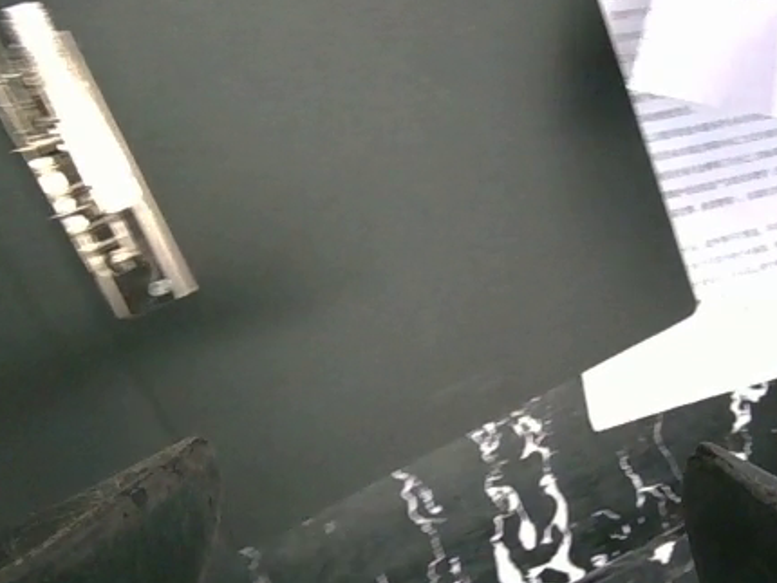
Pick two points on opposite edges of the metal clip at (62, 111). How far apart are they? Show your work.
True span ~ 3.4 cm
Edge pixels: (11, 138), (99, 92)
Apparent span = sqrt((99 - 11)**2 + (138 - 92)**2) = 99 px
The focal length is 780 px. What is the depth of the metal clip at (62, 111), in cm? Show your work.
Depth = focal length * true span / apparent span = 780 * 3.4 / 99 = 26.8 cm
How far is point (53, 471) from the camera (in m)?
0.294
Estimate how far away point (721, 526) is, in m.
0.129
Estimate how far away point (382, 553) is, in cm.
34.4
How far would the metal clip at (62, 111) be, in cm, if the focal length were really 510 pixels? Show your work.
Depth = focal length * true span / apparent span = 510 * 3.4 / 99 = 17.5 cm
